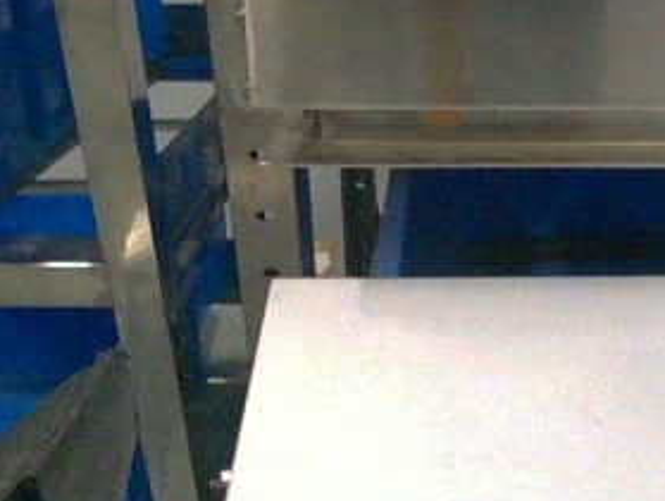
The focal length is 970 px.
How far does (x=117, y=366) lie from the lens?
103 mm

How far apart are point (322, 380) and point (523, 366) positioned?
0.322 ft

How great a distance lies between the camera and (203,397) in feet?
2.623

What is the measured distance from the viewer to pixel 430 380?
1.542 feet

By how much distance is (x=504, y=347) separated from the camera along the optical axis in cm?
48.6

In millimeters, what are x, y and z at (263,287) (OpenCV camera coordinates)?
(-50, 26, 714)

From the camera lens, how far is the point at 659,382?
1.499 ft

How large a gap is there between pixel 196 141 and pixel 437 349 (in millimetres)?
357

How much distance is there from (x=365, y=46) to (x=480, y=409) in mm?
179

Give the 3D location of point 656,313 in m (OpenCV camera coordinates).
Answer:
(0.171, 0.034, 0.500)

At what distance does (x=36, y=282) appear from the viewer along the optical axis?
69.5cm

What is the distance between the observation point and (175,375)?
734mm

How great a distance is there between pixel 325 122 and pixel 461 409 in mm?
169

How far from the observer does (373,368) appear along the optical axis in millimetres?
479

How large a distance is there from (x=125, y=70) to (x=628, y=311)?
1.082ft

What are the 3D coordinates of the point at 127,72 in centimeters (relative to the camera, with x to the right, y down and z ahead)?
(-12.5, -11.0, 59.8)

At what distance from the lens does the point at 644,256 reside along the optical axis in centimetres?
102.2

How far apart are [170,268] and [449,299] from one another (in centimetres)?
25.5
